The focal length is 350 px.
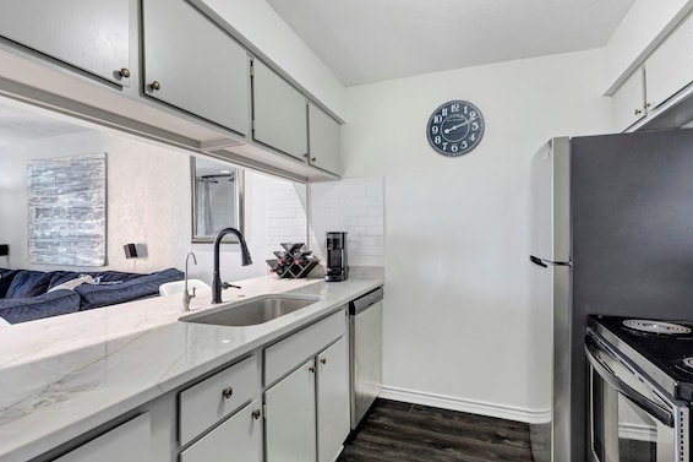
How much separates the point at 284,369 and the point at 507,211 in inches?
73.0

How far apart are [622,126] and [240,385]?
8.07 feet

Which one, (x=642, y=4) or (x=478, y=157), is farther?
(x=478, y=157)

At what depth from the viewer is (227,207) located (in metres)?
3.03

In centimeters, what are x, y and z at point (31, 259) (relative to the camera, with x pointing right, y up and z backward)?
(-362, -32, -391)

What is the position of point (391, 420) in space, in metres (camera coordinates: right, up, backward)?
(0.30, -1.29, -2.40)

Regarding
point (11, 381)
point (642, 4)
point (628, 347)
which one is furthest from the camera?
point (642, 4)

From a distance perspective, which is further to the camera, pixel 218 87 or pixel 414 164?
pixel 414 164

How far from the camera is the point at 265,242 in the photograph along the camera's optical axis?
2977mm

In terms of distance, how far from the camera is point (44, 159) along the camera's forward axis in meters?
3.82

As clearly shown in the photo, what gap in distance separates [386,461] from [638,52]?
8.20ft

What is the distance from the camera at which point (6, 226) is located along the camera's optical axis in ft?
13.2

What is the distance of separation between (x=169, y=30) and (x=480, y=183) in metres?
2.07

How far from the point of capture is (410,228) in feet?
8.81

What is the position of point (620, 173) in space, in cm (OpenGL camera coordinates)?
(116, 24, -154)

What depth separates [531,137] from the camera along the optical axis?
7.98 ft

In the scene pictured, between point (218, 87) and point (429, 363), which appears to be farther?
point (429, 363)

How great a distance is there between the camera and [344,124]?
2.87m

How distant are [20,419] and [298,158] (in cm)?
178

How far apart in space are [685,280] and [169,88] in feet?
7.06

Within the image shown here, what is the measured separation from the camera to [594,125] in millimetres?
2331

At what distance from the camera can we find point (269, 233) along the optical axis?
9.72 ft

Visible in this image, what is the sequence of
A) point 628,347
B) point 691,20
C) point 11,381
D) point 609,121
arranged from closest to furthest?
point 11,381
point 628,347
point 691,20
point 609,121
